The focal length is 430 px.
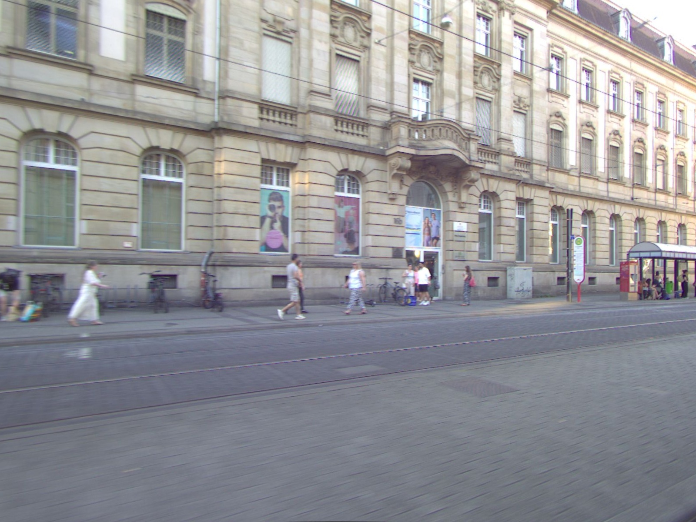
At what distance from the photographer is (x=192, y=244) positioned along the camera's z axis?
15.6 metres

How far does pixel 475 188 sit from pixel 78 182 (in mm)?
17462

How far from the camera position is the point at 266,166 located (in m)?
17.1

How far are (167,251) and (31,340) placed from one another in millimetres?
7429

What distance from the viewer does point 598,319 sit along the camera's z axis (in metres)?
12.3

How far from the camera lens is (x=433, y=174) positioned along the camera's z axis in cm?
2059

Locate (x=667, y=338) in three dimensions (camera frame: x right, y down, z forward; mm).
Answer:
(6225, 1446, 8463)

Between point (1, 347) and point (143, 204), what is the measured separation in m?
8.87

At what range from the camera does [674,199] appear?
35788 millimetres

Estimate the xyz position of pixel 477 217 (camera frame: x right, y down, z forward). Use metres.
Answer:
(7.40, -2.40, 24.60)

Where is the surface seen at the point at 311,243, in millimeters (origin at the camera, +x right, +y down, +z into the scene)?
(-1473, -673, 17114)

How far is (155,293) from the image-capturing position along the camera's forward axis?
43.1 feet

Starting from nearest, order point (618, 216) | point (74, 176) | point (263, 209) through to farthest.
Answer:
point (74, 176), point (263, 209), point (618, 216)

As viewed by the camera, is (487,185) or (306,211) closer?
(306,211)

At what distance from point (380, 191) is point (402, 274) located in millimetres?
3687

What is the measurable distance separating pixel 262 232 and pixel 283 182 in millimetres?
2187

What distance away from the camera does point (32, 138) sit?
13.7 m

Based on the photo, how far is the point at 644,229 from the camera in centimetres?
3313

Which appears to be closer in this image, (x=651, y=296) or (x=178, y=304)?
(x=178, y=304)

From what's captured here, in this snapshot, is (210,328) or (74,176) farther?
(74,176)

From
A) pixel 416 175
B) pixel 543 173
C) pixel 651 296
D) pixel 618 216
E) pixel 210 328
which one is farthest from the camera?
pixel 618 216

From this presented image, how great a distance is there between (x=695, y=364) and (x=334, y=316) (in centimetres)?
768

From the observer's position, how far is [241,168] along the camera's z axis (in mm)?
15870
